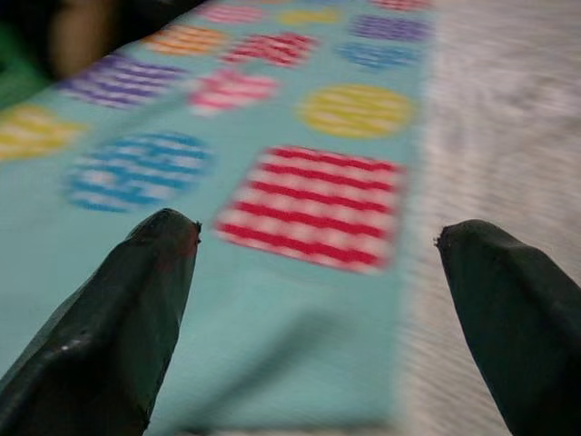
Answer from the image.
depth at the red square at x=313, y=204: 29.7 cm.
farthest of point x=230, y=220 and point x=484, y=179: Point x=484, y=179.
more remote of point x=257, y=95 and point x=374, y=399: Point x=257, y=95.
point x=257, y=95 / the red square at x=313, y=204 distance: 22.0 cm.
distance from point x=230, y=220 to point x=355, y=272: 10.4 cm.
point x=359, y=251–point x=299, y=228 distance: 4.8 cm.
depth of point x=359, y=251: 25.7 cm.
